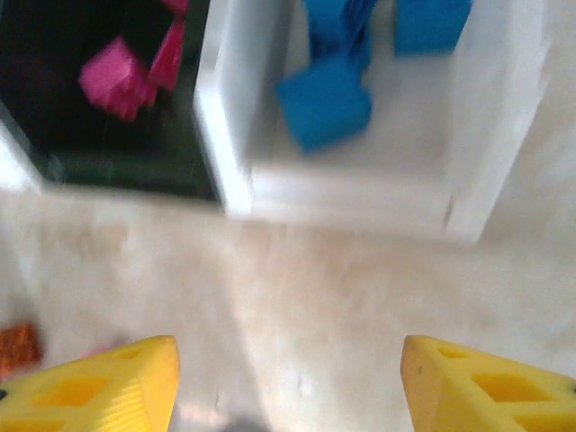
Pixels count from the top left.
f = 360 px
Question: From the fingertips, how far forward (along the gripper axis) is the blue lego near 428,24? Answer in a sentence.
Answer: Moving straight along its axis, the tool tip reaches the level of the blue lego near 428,24 after 0.123 m.

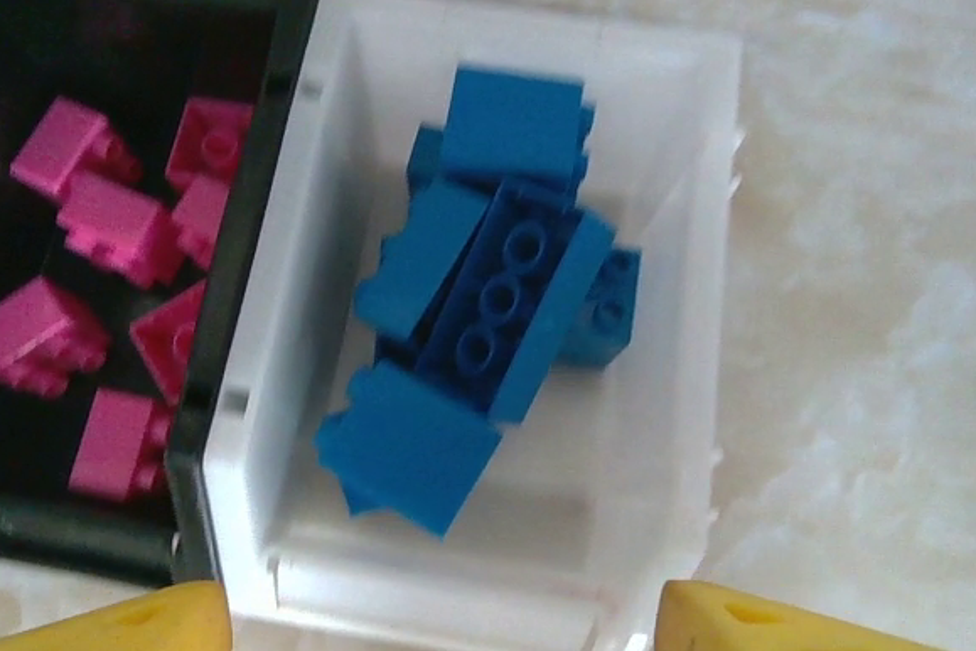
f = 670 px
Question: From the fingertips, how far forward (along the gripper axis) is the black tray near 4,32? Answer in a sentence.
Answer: Moving straight along its axis, the tool tip reaches the level of the black tray near 4,32 after 0.172 m.

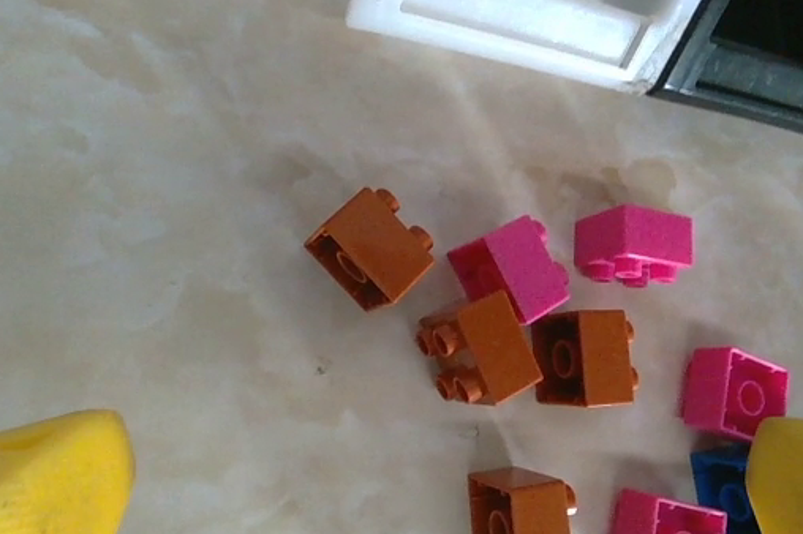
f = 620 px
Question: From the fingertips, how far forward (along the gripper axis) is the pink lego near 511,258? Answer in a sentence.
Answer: Moving straight along its axis, the tool tip reaches the level of the pink lego near 511,258 after 0.107 m.

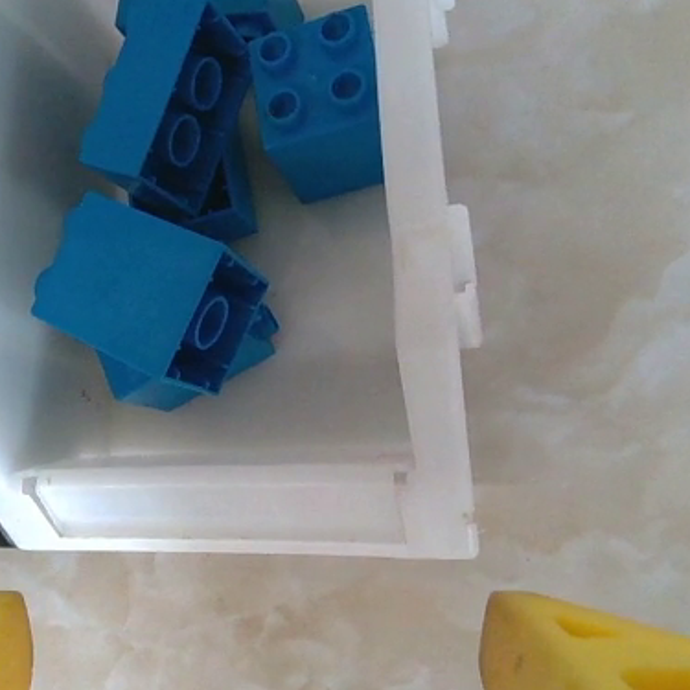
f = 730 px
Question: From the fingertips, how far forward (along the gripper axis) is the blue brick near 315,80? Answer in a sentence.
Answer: Moving straight along its axis, the tool tip reaches the level of the blue brick near 315,80 after 0.121 m.

